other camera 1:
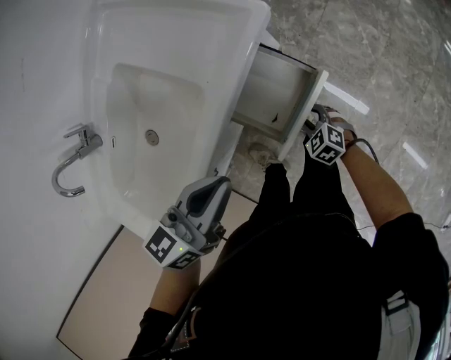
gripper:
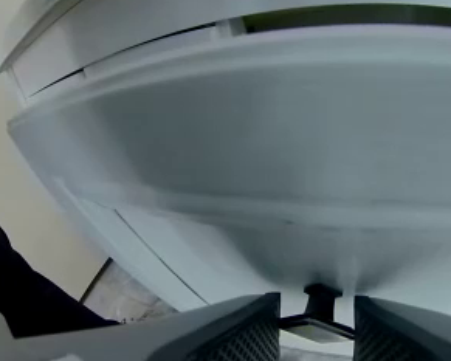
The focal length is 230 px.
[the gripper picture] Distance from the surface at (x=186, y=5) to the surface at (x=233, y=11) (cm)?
approx. 5.1 centimetres
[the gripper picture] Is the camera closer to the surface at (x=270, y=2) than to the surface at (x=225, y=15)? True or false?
true
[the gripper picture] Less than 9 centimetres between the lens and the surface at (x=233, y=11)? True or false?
false
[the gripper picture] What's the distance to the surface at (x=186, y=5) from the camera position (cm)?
approx. 20.6 centimetres
